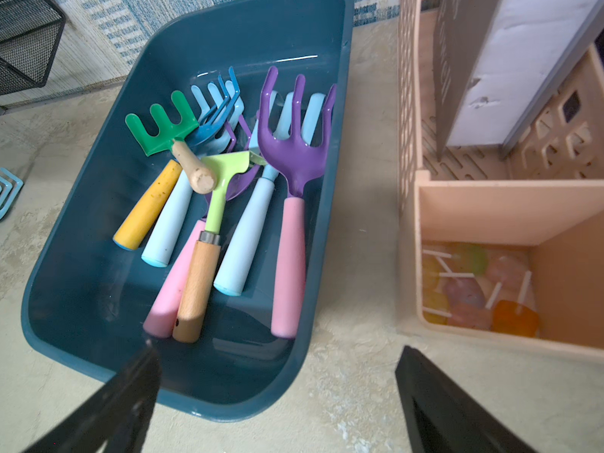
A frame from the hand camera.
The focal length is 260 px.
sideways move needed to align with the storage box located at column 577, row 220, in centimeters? About 15.2 cm to the right.
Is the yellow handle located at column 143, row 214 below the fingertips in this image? No.
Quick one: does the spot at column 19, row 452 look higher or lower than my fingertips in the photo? The spot at column 19, row 452 is lower in the photo.
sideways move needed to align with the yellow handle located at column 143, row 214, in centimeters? About 15.0 cm to the left.
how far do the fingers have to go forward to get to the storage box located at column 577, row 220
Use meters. Around 0.057 m forward.
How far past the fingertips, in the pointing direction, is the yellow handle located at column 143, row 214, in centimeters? Something like 18.9 cm.
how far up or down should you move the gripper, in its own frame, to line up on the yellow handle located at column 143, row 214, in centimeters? The gripper should go 2.8 cm down.
